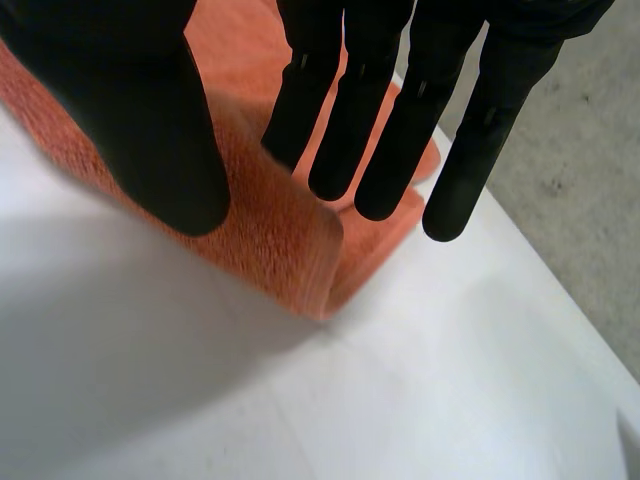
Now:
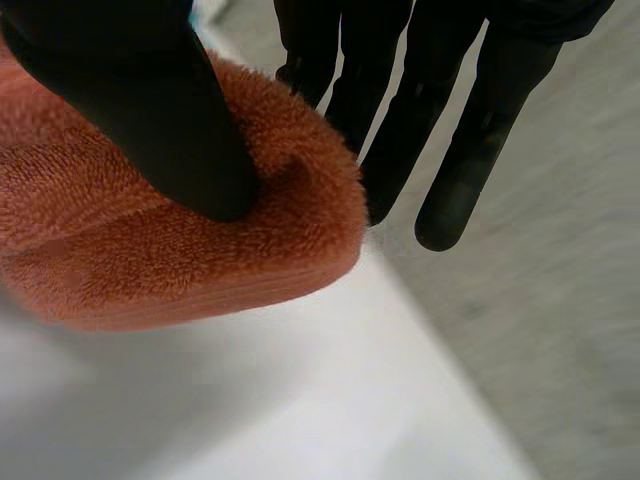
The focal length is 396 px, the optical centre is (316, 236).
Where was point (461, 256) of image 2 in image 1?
[538, 135]
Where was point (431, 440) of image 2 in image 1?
[509, 289]
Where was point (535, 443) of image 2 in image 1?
[611, 319]
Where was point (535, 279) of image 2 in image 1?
[624, 151]
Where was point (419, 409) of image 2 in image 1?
[496, 264]
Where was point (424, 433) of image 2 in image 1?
[502, 282]
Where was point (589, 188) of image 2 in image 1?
out of view
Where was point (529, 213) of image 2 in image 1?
[622, 78]
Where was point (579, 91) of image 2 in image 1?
out of view
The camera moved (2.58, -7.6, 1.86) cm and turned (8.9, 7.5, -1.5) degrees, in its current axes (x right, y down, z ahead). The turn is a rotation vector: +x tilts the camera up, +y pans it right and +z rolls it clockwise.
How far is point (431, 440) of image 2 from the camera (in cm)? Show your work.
In image 1: (509, 289)
Lens distortion: small
Corrected for the turn = (509, 289) rotated by (-8.9, -7.5, 1.5) degrees = (451, 353)
Disparity in y = 353 - 440 = -87 px
Pixels from centre = 353 - 236 = 117 px
Depth = (focal length · move down - pixels from centre · move ahead) / disparity = (396 · (-7.6) - 117 · 1.86) / (-87) = (-3009.6 - 217.62) / (-87) = -3227.22 / (-87) = 37.1 cm
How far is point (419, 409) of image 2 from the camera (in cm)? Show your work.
In image 1: (496, 264)
Lens distortion: small
Corrected for the turn = (496, 264) rotated by (-8.9, -7.5, 1.5) degrees = (438, 328)
Disparity in y = 328 - 409 = -81 px
Pixels from centre = 328 - 236 = 92 px
Depth = (focal length · move down - pixels from centre · move ahead) / disparity = (396 · (-7.6) - 92 · 1.86) / (-81) = (-3009.6 - 171.12) / (-81) = -3180.72 / (-81) = 39.3 cm
